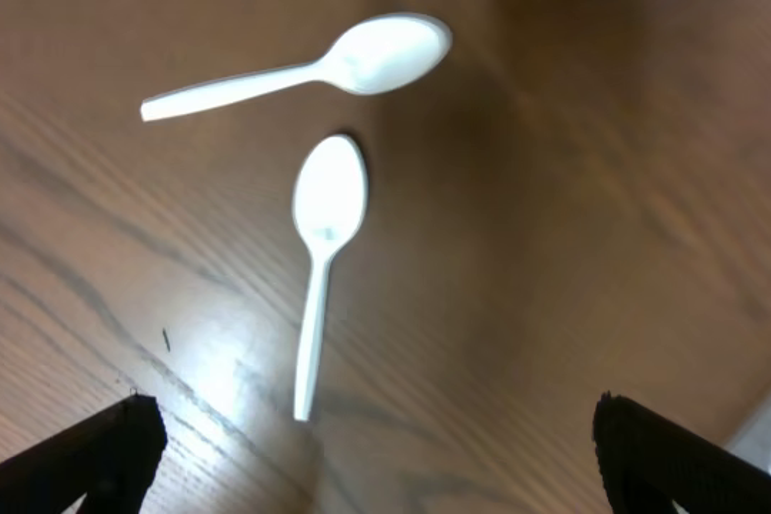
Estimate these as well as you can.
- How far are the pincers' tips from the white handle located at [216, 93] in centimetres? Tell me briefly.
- Close to 22.0 centimetres.
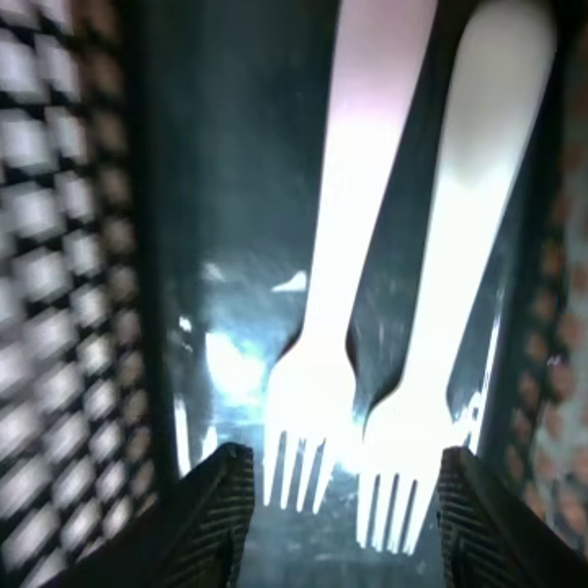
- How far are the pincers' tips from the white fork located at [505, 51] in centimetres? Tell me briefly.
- Close to 10.4 centimetres.
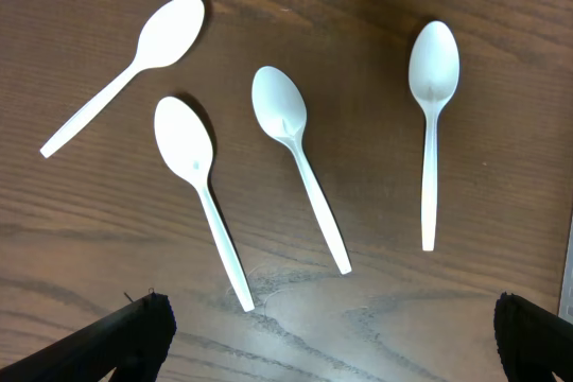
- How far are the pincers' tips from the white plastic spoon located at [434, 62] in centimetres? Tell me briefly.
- Close to 21.8 centimetres.
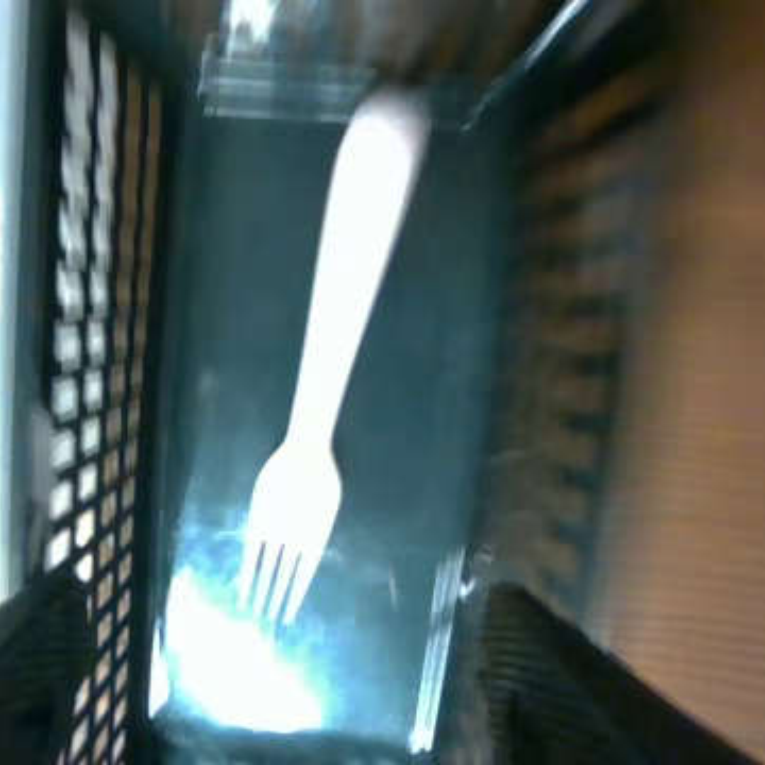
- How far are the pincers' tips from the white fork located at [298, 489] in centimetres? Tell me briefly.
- Close to 13.1 centimetres.
